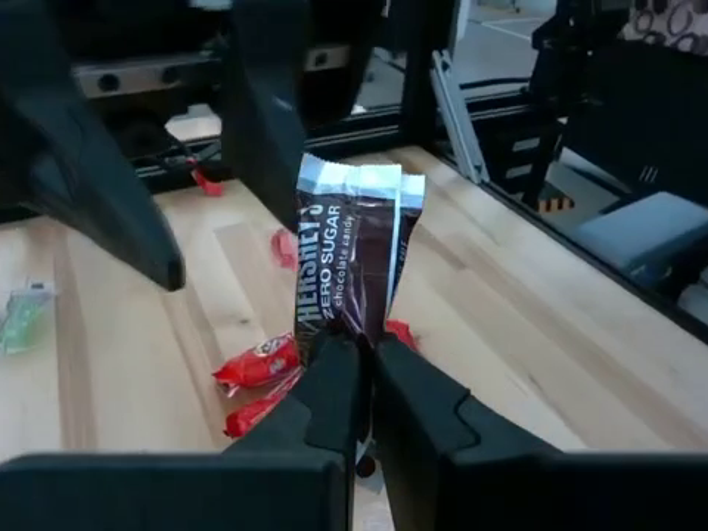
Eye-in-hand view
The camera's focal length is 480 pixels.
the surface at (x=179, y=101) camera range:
0.162 m
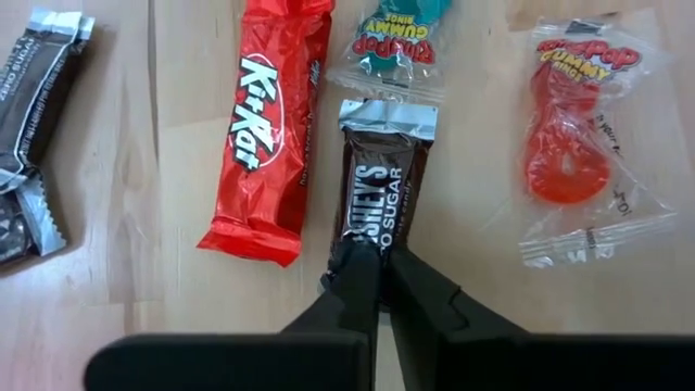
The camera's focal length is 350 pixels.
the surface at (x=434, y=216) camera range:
0.113 m
